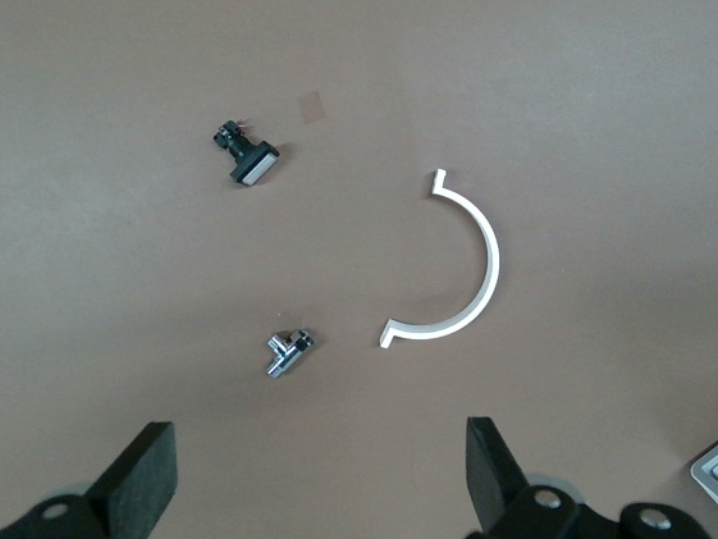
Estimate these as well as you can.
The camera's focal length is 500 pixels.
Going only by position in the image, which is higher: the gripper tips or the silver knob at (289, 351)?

the silver knob at (289, 351)

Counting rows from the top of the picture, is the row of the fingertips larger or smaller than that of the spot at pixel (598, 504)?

smaller

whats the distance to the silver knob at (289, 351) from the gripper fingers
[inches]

14.6

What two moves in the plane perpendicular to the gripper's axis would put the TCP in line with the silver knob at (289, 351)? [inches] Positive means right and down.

(-2.3, +3.3)

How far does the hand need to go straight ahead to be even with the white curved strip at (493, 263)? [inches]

13.7

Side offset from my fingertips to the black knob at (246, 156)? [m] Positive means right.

-0.100

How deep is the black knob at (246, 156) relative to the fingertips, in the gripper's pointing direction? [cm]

34.9

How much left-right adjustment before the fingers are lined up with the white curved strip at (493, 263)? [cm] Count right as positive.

+15.2

